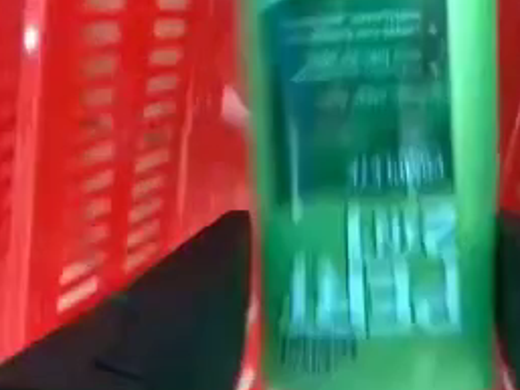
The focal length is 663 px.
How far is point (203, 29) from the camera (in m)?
0.174
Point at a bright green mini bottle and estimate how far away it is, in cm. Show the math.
Location: (367, 77)
Edge pixels: (253, 180), (496, 180)
Size in pixels = 496 - 253 = 243 px
True size: about 3.5 cm
Distance = focal length * true size / size in pixels = 663 * 3.5 / 243 = 9.5 cm
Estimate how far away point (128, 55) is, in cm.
15.1
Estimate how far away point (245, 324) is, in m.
0.098
